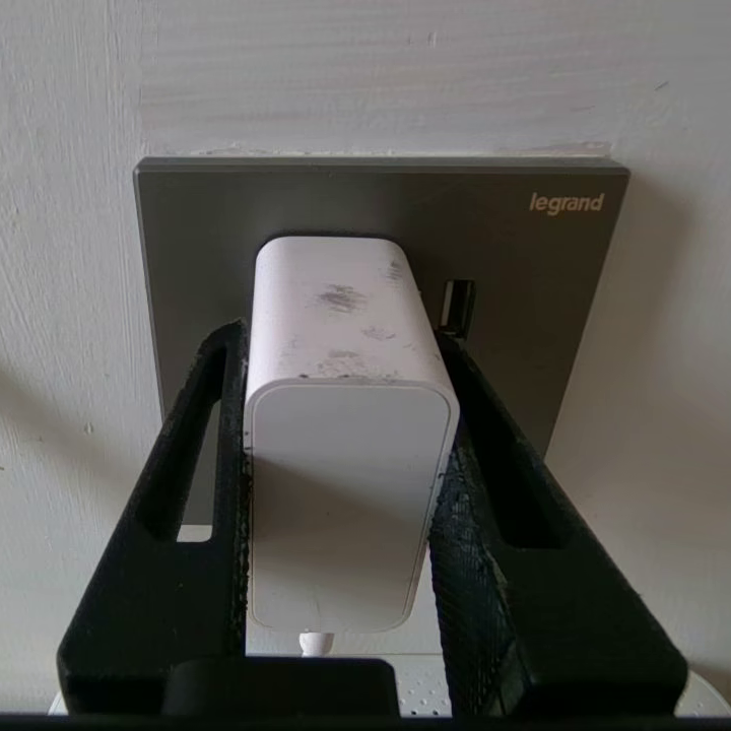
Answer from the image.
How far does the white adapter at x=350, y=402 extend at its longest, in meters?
0.071 meters
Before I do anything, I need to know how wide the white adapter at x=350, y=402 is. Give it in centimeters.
3.0 centimeters
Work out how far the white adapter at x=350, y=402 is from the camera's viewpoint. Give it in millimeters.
92 millimeters
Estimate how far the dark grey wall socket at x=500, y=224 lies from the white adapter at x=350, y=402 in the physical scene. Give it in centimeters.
5.3 centimeters
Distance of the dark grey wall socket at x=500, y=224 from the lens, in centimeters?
12.0 centimeters
